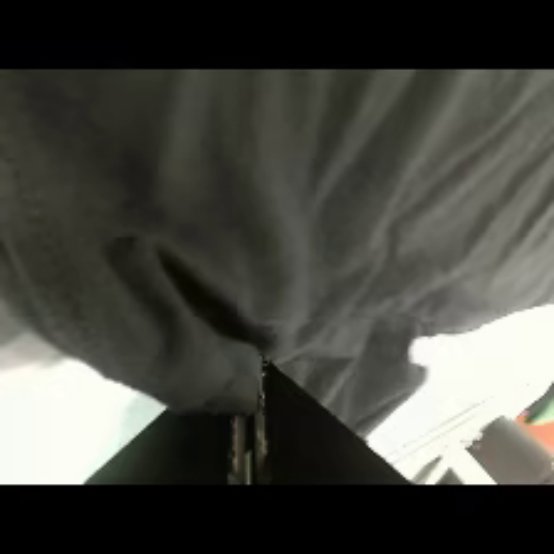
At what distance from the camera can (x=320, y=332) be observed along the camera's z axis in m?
0.232

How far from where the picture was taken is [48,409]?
0.151 metres

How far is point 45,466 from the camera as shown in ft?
0.542

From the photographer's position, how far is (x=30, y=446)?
0.156 m

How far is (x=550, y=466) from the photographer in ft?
1.892

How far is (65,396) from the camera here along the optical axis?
152 millimetres

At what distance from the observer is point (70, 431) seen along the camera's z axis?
6.39 inches

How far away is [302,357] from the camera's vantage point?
0.234 m

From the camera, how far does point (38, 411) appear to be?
149 mm
